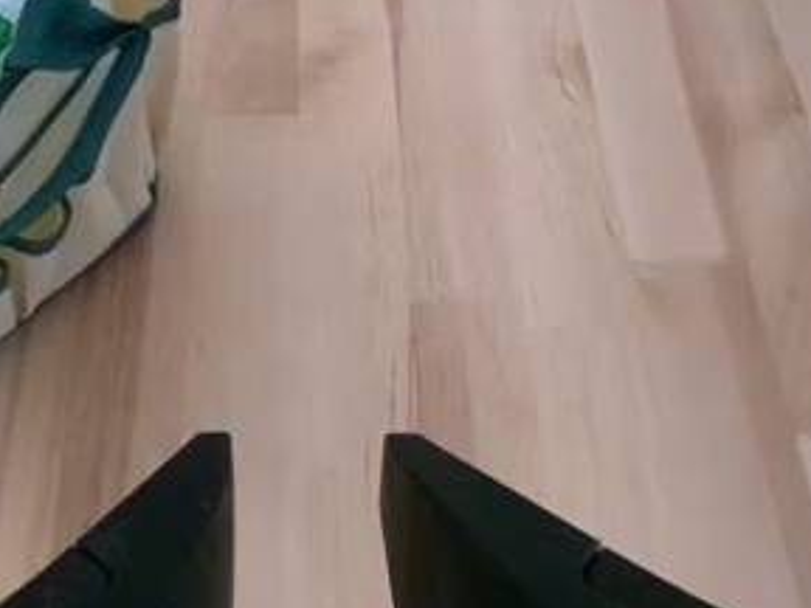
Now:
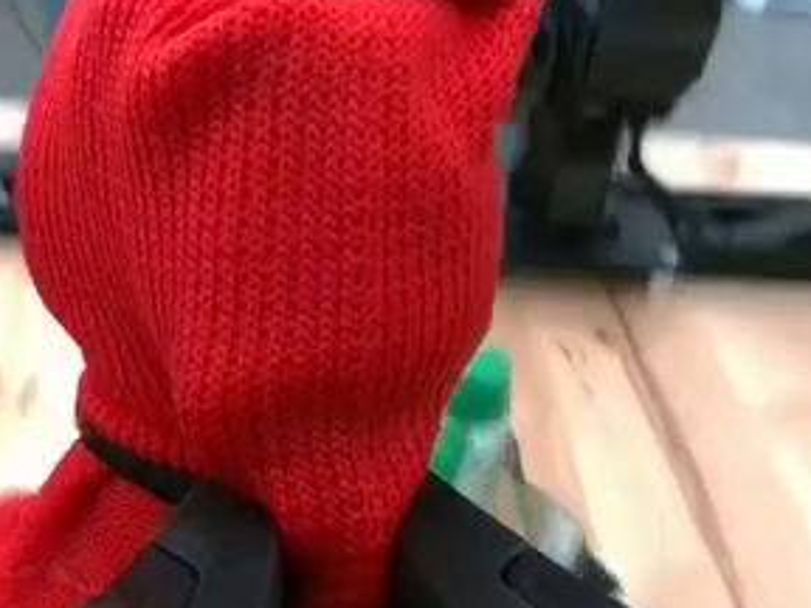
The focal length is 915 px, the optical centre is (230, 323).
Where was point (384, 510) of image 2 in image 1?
on the gripper
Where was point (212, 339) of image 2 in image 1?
moved
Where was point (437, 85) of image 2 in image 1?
moved
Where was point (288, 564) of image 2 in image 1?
on the gripper
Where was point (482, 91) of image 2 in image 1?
moved
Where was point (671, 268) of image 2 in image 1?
out of view
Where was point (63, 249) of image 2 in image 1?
moved
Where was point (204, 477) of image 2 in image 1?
on the gripper
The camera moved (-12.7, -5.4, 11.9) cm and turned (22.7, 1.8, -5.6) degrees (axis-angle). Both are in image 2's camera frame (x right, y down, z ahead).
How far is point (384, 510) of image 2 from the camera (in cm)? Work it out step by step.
In image 1: it moves with the camera, so can't triangulate
Depth: about 8.1 cm
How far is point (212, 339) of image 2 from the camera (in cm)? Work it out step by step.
In image 1: it moved, so can't triangulate
Depth: about 8.2 cm
